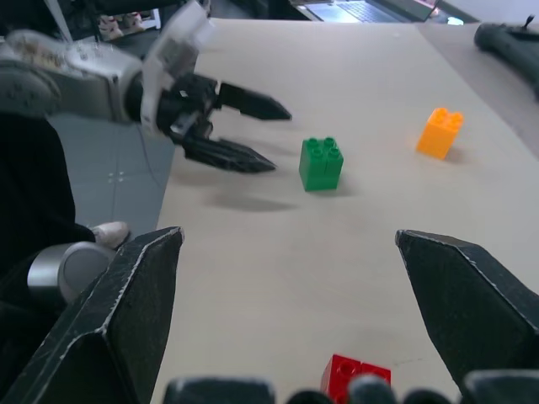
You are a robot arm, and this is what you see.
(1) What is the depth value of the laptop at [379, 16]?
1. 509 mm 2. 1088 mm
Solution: 2
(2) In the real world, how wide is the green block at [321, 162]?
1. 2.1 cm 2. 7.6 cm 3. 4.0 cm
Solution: 3
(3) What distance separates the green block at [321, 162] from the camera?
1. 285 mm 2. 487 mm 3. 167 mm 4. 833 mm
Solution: 1
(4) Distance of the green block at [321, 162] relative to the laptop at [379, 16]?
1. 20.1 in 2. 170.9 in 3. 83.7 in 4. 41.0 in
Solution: 4
